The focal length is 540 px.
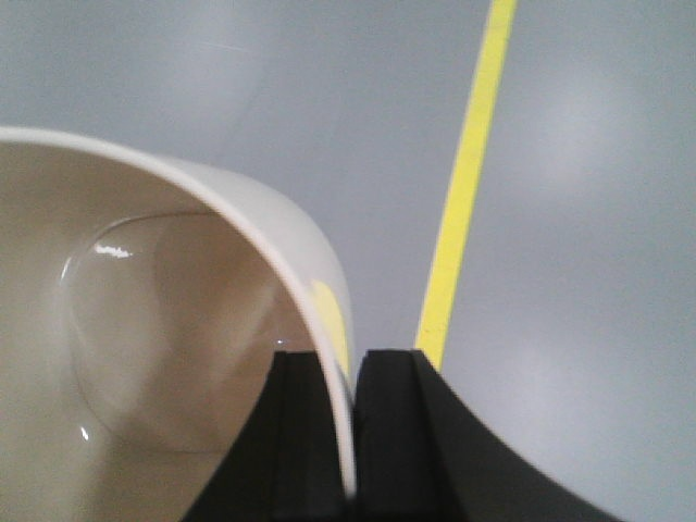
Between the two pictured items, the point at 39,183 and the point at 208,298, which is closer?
the point at 39,183

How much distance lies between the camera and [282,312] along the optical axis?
0.597 ft

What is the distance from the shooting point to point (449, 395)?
0.315ft

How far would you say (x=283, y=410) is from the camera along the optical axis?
91 millimetres

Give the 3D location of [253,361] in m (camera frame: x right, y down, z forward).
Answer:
(-0.032, 0.041, 0.184)

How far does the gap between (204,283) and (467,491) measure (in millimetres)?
135

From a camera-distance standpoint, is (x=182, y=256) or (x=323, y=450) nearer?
(x=323, y=450)

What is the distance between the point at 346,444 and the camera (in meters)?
0.084

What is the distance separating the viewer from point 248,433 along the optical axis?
0.279 ft

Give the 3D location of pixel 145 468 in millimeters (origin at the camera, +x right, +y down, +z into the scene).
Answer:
(-67, 75, 181)

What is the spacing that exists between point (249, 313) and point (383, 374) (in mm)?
94

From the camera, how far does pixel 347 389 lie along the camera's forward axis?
95 mm

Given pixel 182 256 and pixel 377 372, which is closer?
pixel 377 372

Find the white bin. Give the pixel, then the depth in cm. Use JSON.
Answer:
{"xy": [164, 315], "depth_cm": 18.8}

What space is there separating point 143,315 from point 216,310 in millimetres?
25

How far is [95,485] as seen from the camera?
174mm

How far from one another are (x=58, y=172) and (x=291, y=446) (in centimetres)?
9.1

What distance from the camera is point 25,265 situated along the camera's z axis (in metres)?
0.160
